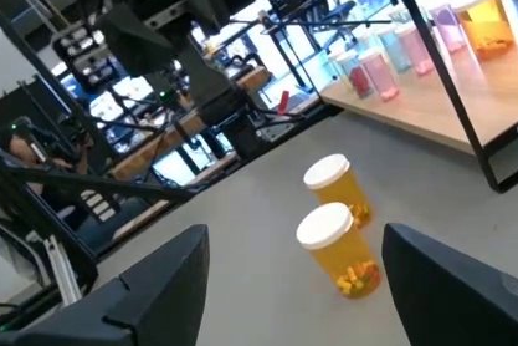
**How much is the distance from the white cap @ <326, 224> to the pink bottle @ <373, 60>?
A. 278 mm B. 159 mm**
A

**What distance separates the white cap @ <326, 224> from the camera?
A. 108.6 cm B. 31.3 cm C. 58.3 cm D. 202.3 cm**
B

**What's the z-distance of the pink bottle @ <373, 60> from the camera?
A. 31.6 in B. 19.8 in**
B

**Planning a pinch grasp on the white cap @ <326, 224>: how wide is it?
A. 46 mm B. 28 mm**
A

